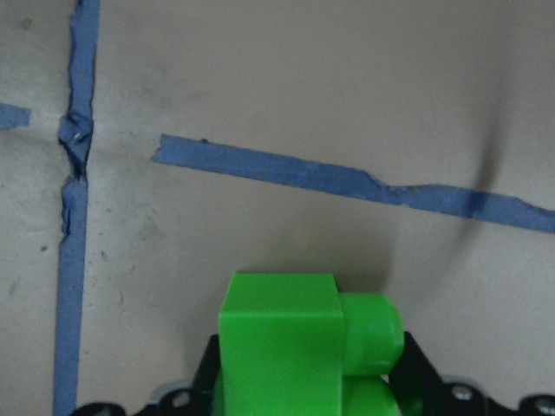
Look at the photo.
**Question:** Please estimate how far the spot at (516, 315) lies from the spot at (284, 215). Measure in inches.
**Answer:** Looks like 3.7 inches.

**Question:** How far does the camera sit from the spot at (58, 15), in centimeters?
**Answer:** Looks like 13.2 centimeters.

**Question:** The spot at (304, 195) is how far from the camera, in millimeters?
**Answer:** About 142 millimeters.

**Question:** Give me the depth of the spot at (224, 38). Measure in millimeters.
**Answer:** Somewhere near 131 millimeters.

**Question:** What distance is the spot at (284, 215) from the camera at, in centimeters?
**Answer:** Roughly 14.5 centimeters.

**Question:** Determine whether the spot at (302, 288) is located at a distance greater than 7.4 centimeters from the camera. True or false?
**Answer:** True

